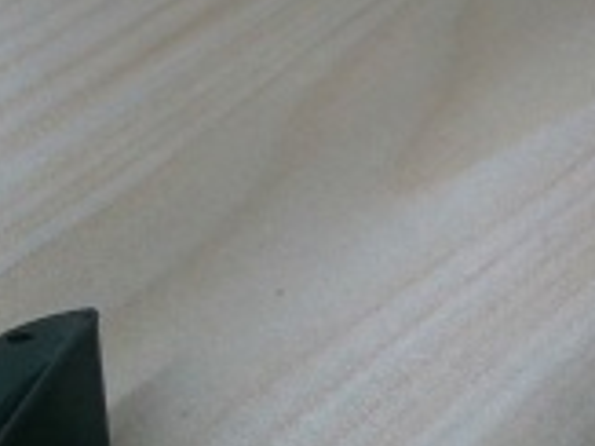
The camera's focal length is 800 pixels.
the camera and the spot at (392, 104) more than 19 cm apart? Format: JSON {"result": false}
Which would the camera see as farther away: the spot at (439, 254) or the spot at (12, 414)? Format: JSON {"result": "spot at (439, 254)"}
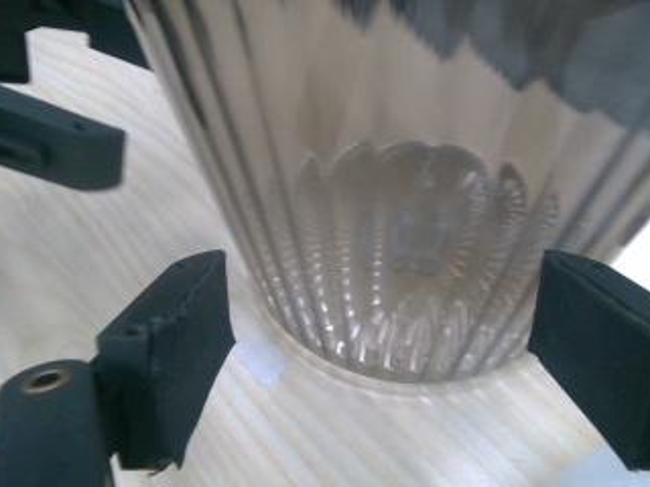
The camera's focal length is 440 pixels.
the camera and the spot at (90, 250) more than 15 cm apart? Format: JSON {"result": true}
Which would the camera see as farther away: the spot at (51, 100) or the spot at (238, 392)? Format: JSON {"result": "spot at (51, 100)"}
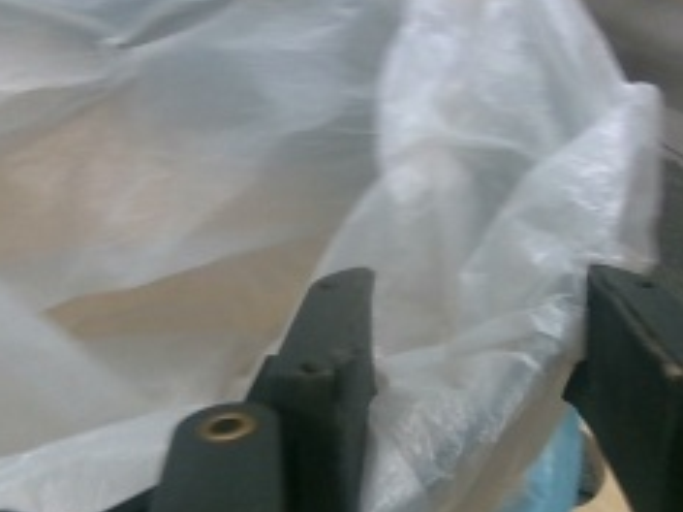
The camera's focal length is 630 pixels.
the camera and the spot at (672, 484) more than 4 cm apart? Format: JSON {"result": true}
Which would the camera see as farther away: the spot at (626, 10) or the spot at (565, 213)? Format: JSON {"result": "spot at (626, 10)"}
